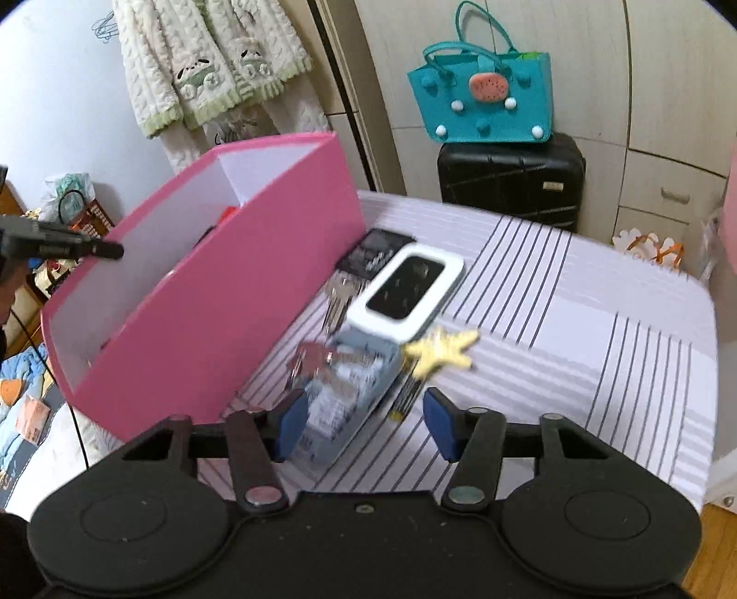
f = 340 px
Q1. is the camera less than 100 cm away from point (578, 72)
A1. yes

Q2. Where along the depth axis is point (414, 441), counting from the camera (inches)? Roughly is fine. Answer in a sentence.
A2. From the viewpoint of this photo, point (414, 441) is 8 in away.

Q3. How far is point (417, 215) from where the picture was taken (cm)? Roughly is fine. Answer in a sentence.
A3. Looking through the camera, point (417, 215) is about 34 cm away.

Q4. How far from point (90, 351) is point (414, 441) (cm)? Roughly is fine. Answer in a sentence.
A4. The actual distance between point (414, 441) and point (90, 351) is close to 35 cm.

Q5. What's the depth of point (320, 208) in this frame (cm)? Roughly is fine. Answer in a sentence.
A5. Along the camera's viewing axis, point (320, 208) is 27 cm out.

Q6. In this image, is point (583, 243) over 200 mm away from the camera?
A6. yes

